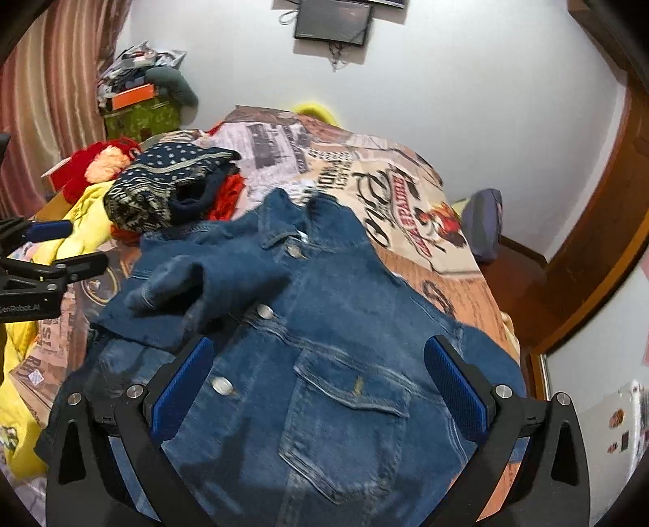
In this image, the depth of the spot at pixel (172, 322) is roughly 230 millimetres.
The spot at pixel (205, 193) and the spot at pixel (248, 116) are 433 millimetres apart.
From the viewpoint of this photo, the spot at pixel (282, 377) is 221 millimetres away.
